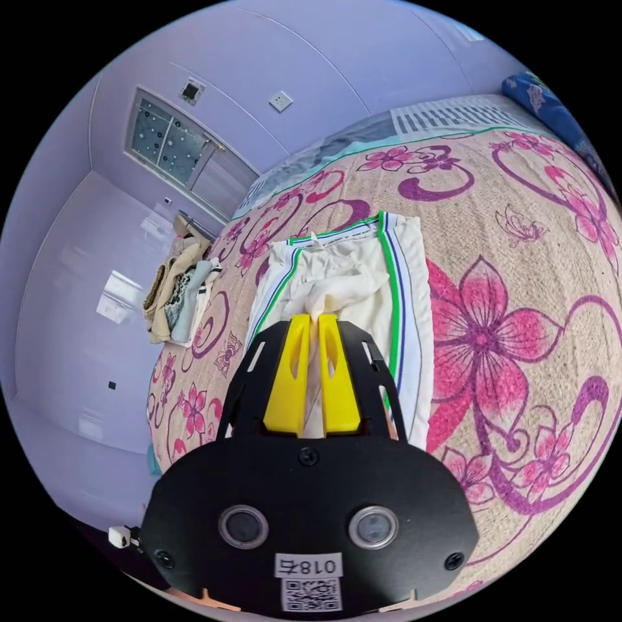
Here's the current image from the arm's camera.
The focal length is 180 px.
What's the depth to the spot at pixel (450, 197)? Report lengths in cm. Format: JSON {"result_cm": 15.4}
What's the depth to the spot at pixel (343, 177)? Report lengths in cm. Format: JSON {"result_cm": 31.2}
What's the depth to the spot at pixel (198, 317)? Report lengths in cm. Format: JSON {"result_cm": 46.2}
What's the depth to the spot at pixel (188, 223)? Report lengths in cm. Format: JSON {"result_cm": 155.9}
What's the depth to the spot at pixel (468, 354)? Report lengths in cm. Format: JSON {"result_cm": 10.5}
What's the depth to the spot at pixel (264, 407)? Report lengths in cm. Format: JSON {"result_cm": 6.4}
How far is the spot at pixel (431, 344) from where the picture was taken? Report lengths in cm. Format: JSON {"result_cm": 12.5}
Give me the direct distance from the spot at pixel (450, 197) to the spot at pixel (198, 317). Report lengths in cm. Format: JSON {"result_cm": 59.8}
